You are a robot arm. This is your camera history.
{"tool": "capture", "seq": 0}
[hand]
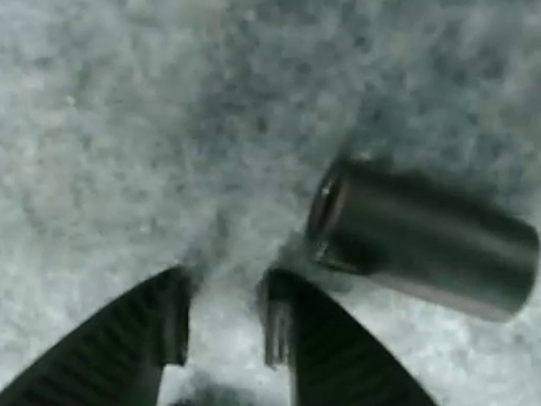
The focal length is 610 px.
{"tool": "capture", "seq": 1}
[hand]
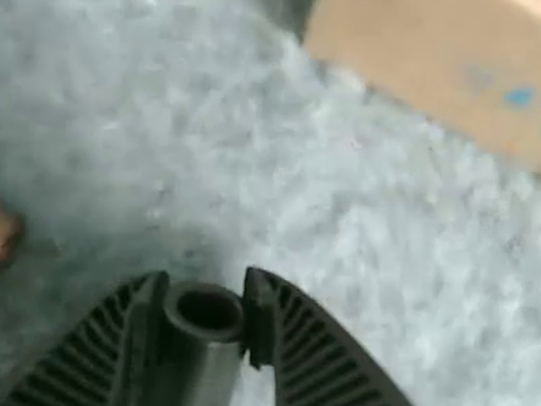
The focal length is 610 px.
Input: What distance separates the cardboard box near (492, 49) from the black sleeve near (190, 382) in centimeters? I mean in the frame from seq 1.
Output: 8.3
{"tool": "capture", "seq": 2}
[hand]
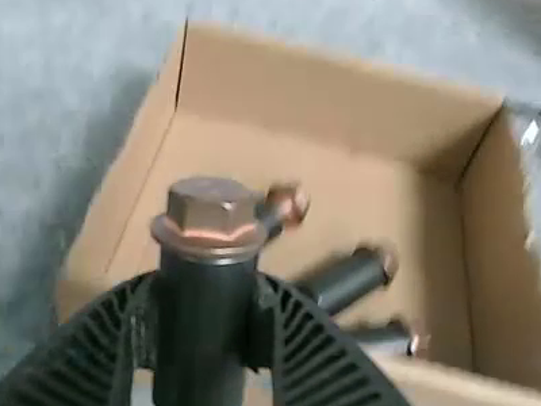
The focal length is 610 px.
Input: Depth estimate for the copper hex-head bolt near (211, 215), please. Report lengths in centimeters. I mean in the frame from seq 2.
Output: 10.8
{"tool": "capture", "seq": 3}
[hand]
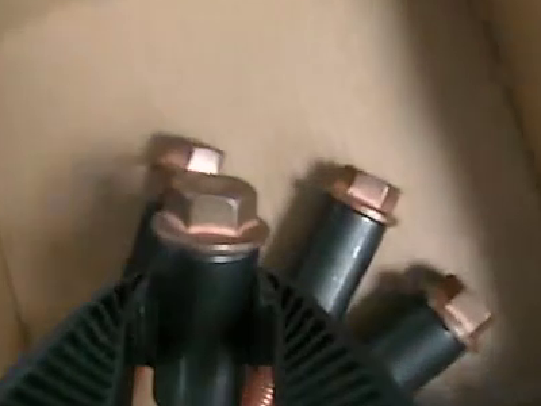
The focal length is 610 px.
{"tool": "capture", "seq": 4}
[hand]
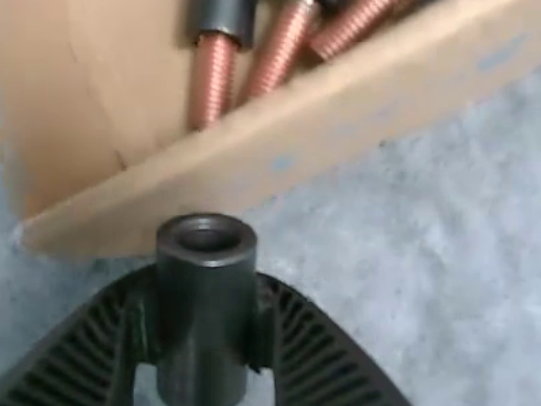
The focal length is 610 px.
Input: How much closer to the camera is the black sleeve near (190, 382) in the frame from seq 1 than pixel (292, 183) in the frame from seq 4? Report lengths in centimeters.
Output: 3.2
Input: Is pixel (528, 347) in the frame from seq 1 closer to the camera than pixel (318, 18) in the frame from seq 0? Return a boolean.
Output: false
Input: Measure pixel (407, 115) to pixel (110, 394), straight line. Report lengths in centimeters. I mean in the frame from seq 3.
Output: 10.8
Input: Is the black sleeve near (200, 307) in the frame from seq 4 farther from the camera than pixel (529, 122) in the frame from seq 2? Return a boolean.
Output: false
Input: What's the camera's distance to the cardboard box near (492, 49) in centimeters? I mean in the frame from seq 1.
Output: 11.6
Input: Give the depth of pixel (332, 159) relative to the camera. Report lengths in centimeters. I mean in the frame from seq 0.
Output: 12.4
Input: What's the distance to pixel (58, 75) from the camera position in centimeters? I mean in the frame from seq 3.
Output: 17.6
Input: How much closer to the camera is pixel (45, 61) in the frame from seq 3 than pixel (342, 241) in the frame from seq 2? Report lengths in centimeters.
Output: 9.1
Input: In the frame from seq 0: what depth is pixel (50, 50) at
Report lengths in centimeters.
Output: 11.7
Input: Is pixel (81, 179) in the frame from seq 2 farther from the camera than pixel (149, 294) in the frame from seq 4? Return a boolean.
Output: true
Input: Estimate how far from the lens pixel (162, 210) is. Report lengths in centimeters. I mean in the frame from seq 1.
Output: 13.7
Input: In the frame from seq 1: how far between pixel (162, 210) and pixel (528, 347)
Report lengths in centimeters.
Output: 8.7
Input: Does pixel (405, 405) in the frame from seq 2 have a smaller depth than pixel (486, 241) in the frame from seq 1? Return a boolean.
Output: true
